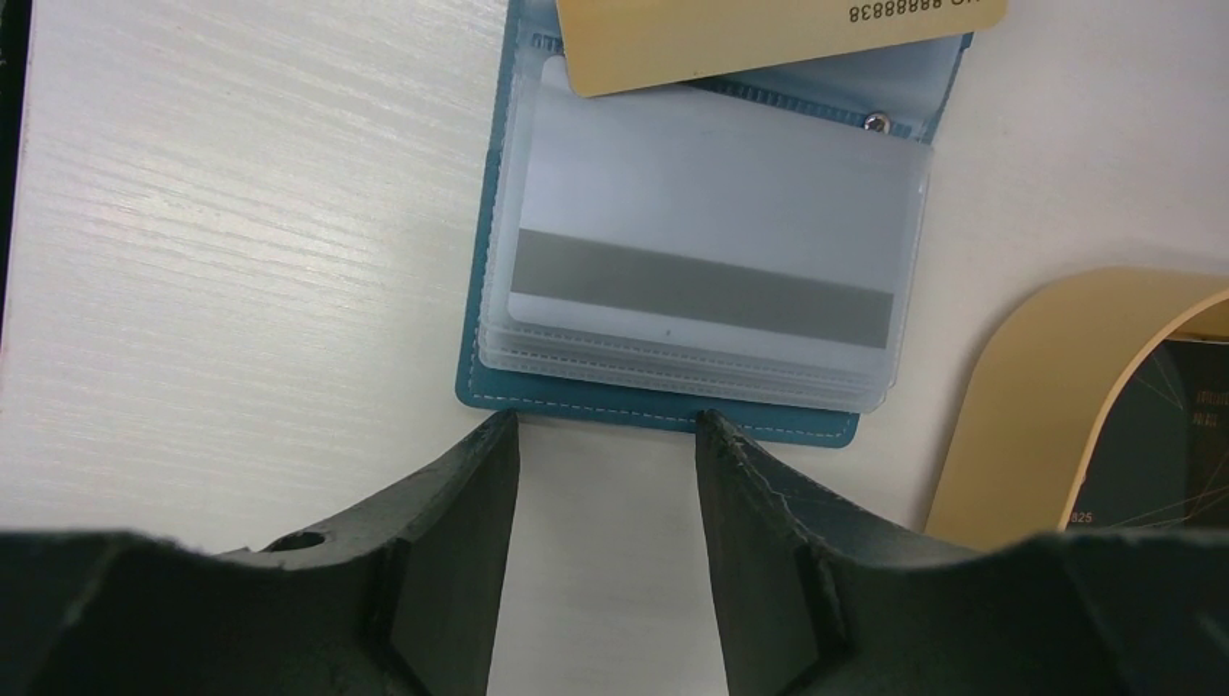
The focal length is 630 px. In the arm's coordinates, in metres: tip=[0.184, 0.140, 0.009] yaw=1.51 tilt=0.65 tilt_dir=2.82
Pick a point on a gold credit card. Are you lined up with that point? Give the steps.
Gold credit card: pixel (642, 42)
Where the gripper would land if lowered straight down: (604, 420)
Error right in the image ≈ 0.005 m
Error up in the image ≈ 0.080 m
Image right, in the arm's axes = (cos(yaw), sin(yaw)) = (cos(1.51), sin(1.51)) = (0.061, 0.998)
Image up, in the arm's axes = (-sin(yaw), cos(yaw)) = (-0.998, 0.061)
Move = error right × image right + error up × image up = 0.005 × (0.061, 0.998) + 0.080 × (-0.998, 0.061) = (-0.080, 0.010) m
New position = tip + move = (0.184, 0.140) + (-0.080, 0.010) = (0.104, 0.150) m
Distance to move = √((-0.080)² + 0.010²) = 0.081 m
Lined up (within 0.02 m)? 0.081 ≥ 0.02, so no
